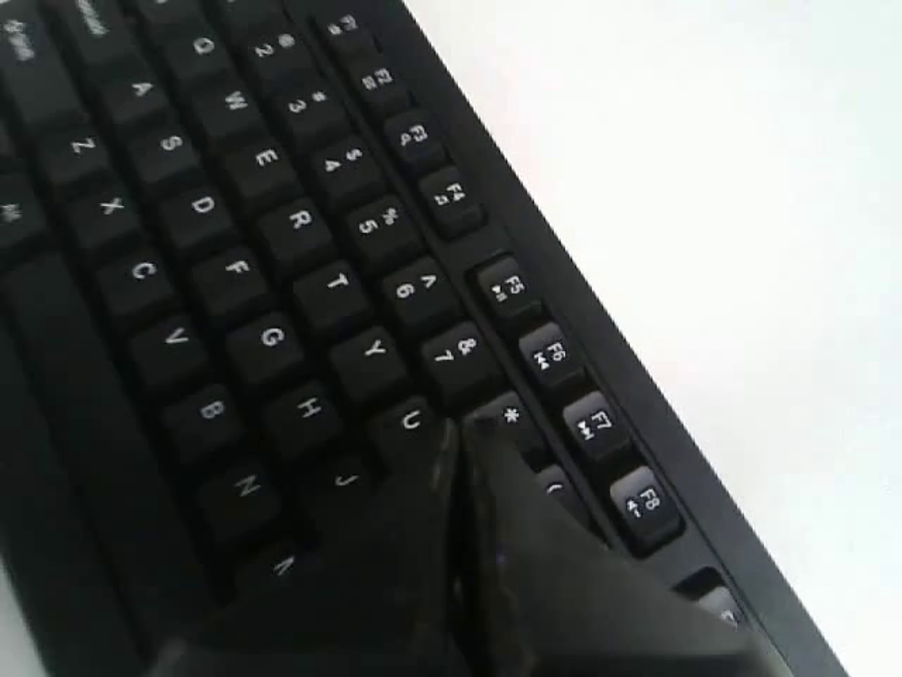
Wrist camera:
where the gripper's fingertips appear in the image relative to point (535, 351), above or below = below
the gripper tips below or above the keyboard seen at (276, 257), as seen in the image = below
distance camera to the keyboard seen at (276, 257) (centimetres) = 16.4
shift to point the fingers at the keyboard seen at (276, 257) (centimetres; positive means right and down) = [-4.2, -2.8]
